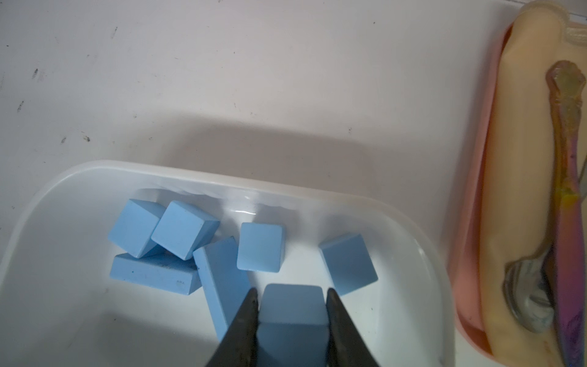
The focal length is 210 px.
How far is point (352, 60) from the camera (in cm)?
19.9
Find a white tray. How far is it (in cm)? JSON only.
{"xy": [76, 317], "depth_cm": 15.4}
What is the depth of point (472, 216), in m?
0.168
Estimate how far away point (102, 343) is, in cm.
16.3
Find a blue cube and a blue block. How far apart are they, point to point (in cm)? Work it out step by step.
Blue cube: at (345, 254), depth ≈ 14.1 cm
Blue block: at (225, 280), depth ≈ 14.6 cm
Gap in the image plane ≈ 8.6 cm
Depth gap = 14.6 - 14.1 = 0.5 cm
Total distance = sqrt(gap in the image plane^2 + depth gap^2) = sqrt(8.6^2 + 0.5^2) = 8.6 cm
